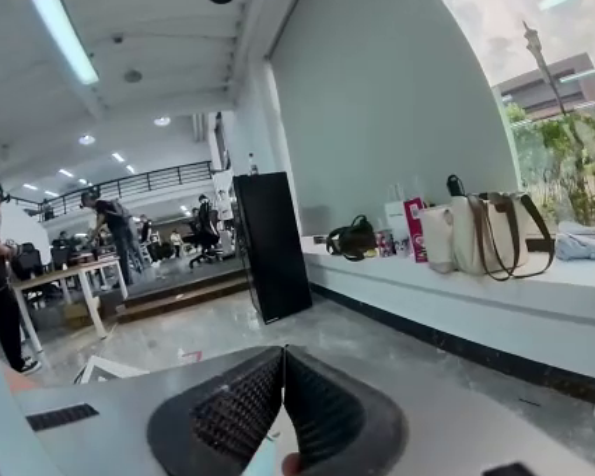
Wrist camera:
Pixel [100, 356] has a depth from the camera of 1.19 m.
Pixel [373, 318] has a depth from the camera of 1.21 m.
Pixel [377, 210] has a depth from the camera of 1.26 m.
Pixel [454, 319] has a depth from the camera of 0.73 m.
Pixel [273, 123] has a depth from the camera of 2.02 m.
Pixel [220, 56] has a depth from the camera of 2.03 m.
